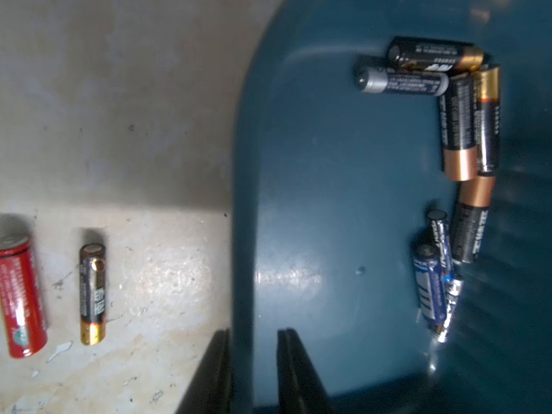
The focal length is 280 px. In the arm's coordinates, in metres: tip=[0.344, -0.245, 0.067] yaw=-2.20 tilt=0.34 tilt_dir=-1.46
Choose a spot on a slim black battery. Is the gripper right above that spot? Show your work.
Slim black battery: at (431, 54)
Where the gripper would land: (238, 267)
Offset right in the picture ≈ 0.082 m
Offset up in the picture ≈ 0.093 m
Picture right, in the arm's axes = (cos(yaw), sin(yaw)) = (cos(-2.20), sin(-2.20)) = (-0.589, -0.808)
Picture up, in the arm's axes = (-sin(yaw), cos(yaw)) = (0.808, -0.589)
Move = offset right * picture right + offset up * picture up = 0.082 * (-0.589, -0.808) + 0.093 * (0.808, -0.589) = (0.027, -0.121) m
New position = tip + move = (0.344, -0.245) + (0.027, -0.121) = (0.371, -0.366) m
Distance to move = sqrt(0.027^2 + (-0.121)^2) = 0.124 m
Lined up (within 0.02 m)? 0.124 >= 0.02, so no
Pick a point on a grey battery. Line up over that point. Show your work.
Grey battery: at (378, 79)
Where the gripper would land: (238, 267)
Offset right in the picture ≈ 0.058 m
Offset up in the picture ≈ 0.083 m
Picture right, in the arm's axes = (cos(yaw), sin(yaw)) = (cos(-2.20), sin(-2.20)) = (-0.589, -0.808)
Picture up, in the arm's axes = (-sin(yaw), cos(yaw)) = (0.808, -0.589)
Move = offset right * picture right + offset up * picture up = 0.058 * (-0.589, -0.808) + 0.083 * (0.808, -0.589) = (0.033, -0.096) m
New position = tip + move = (0.344, -0.245) + (0.033, -0.096) = (0.377, -0.341) m
Distance to move = sqrt(0.033^2 + (-0.096)^2) = 0.102 m
Lined up to begin with (within 0.02 m)? 0.102 >= 0.02, so no
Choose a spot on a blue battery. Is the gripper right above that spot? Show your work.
Blue battery: at (425, 253)
Where the gripper would land: (238, 267)
Offset right in the picture ≈ 0.104 m
Offset up in the picture ≈ -0.001 m
Picture right, in the arm's axes = (cos(yaw), sin(yaw)) = (cos(-2.20), sin(-2.20)) = (-0.589, -0.808)
Picture up, in the arm's axes = (-sin(yaw), cos(yaw)) = (0.808, -0.589)
Move = offset right * picture right + offset up * picture up = 0.104 * (-0.589, -0.808) + (-0.001) * (0.808, -0.589) = (-0.062, -0.083) m
New position = tip + move = (0.344, -0.245) + (-0.062, -0.083) = (0.282, -0.328) m
Distance to move = sqrt((-0.062)^2 + (-0.083)^2) = 0.104 m
Lined up (within 0.02 m)? 0.104 >= 0.02, so no
